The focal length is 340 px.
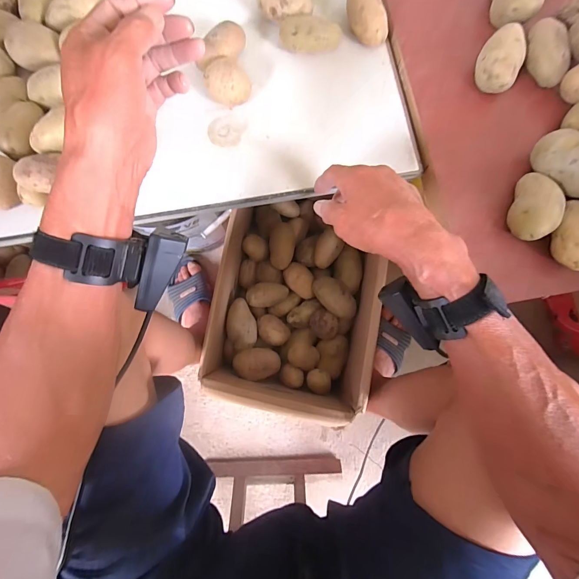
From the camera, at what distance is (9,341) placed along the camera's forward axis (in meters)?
0.239

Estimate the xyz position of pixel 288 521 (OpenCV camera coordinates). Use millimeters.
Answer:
(-2, 276, 433)

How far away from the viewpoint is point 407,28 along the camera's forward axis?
1.509ft

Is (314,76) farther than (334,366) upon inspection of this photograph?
No

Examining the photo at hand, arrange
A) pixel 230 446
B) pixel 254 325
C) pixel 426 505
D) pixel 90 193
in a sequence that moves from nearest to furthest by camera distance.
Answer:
pixel 90 193
pixel 426 505
pixel 254 325
pixel 230 446

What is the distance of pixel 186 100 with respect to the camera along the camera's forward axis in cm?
45.3

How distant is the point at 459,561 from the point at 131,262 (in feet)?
1.294

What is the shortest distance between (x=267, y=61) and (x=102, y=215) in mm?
365

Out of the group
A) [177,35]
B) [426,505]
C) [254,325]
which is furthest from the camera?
[254,325]

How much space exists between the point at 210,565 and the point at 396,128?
583 mm

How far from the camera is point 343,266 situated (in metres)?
0.692

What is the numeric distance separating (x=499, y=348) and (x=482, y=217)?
0.233 metres

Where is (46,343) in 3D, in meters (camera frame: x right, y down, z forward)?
(-0.175, 0.038, 0.244)

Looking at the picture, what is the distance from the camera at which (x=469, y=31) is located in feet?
1.503

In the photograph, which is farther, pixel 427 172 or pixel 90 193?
pixel 427 172

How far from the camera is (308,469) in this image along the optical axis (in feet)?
2.467

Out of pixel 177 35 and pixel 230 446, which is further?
pixel 230 446

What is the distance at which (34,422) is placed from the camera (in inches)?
9.66

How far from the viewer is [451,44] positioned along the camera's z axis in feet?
1.502

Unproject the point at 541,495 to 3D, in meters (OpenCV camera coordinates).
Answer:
(0.177, 0.144, 0.258)

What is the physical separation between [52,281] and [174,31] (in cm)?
22.2

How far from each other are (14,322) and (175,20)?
0.264m

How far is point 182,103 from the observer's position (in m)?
0.452
